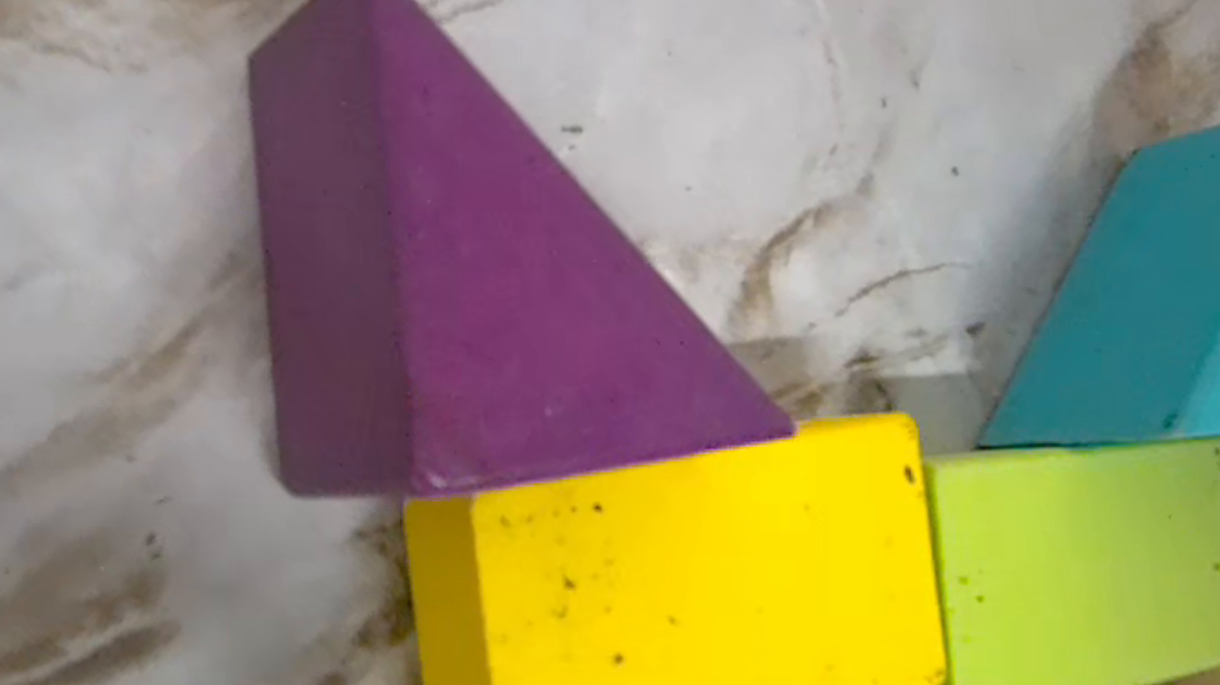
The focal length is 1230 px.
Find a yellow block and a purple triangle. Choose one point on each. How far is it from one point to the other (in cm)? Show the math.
Yellow block: at (673, 611), depth ≈ 12.3 cm
Purple triangle: at (480, 338), depth ≈ 9.8 cm
Difference across the image ≈ 3.2 cm
Depth difference = 12.3 - 9.8 = 2.5 cm
Straight-line distance = √(difference across the image² + depth difference²) = √(3.2² + 2.5²) = 4.1 cm
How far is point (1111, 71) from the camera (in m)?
0.19
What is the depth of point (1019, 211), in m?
0.18
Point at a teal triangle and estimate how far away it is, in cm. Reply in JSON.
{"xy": [1195, 338], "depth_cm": 15.3}
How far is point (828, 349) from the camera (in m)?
0.16
